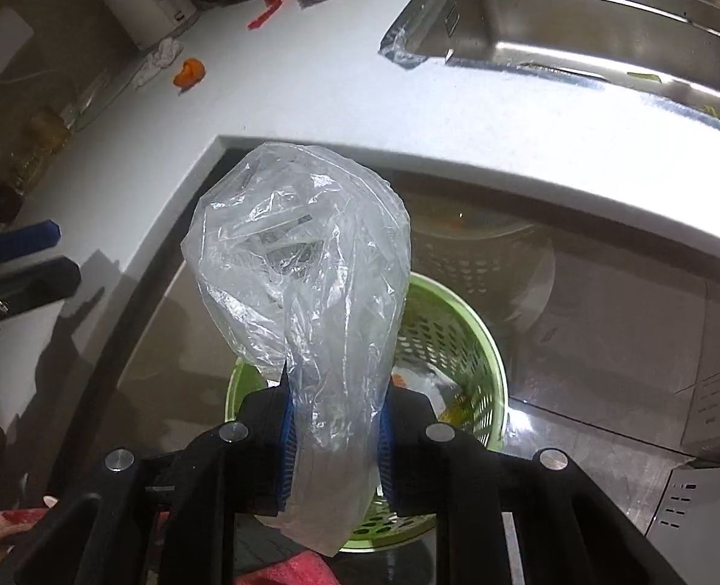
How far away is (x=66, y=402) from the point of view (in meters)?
0.228

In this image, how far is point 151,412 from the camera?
1.029 feet

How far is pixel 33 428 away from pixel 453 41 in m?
0.609

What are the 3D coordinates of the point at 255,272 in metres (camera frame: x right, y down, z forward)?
(-0.037, -0.007, 0.131)

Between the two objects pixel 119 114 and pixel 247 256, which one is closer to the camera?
pixel 247 256

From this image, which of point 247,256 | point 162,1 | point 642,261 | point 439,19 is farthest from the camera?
point 162,1

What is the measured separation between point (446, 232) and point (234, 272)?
232 millimetres

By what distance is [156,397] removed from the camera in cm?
31.6

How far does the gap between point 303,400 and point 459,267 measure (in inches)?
12.02

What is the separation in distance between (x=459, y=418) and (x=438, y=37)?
0.479m

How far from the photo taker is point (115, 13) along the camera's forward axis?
0.454m

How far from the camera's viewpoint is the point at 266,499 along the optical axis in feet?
0.224

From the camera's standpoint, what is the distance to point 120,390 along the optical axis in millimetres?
276

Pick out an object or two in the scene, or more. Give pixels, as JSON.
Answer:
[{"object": "crumpled clear plastic bag", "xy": [301, 258]}]

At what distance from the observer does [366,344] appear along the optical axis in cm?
10.2

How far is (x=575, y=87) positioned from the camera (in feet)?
0.628

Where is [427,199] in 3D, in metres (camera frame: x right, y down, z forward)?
(0.047, -0.064, 0.253)

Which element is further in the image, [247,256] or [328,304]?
[247,256]
